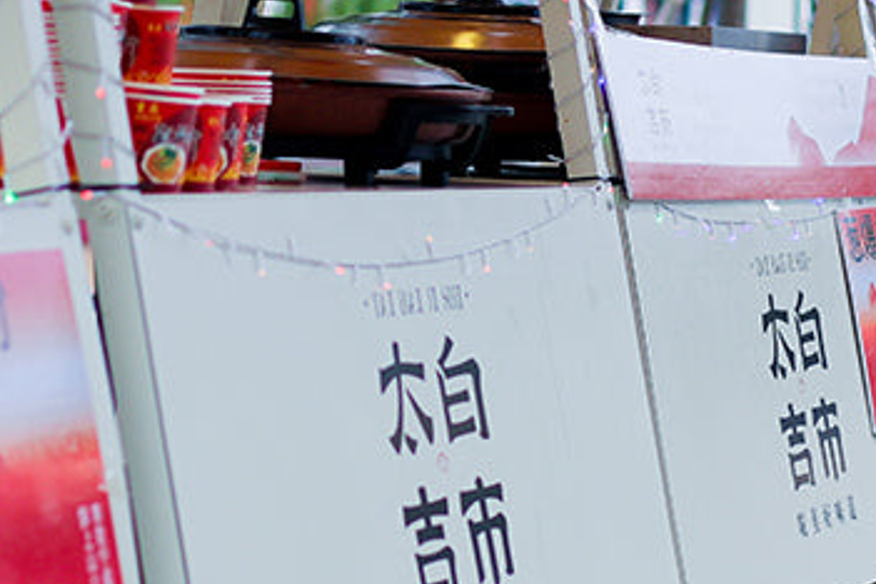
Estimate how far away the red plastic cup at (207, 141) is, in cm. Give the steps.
Edges: (221, 93), (200, 191)
Real span ≈ 14.0 cm
Apparent span = √((221 − 200)² + (191 − 93)²) = 100 px
Focal length ≈ 2390 px
Distance = focal length × real span / apparent span = 2390 × 14.0 / 100 = 334.6 cm
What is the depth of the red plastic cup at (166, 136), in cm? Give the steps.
Edges: (162, 84), (161, 190)
Real span ≈ 14.4 cm
Apparent span = √((162 − 161)² + (190 − 84)²) = 106 px
Distance = focal length × real span / apparent span = 2390 × 14.4 / 106 = 324.7 cm
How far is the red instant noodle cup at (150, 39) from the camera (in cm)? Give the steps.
Edges: (150, 4), (150, 83)
Real span ≈ 10.9 cm
Apparent span = 83 − 4 = 79 px
Distance = focal length × real span / apparent span = 2390 × 10.9 / 79 = 329.8 cm
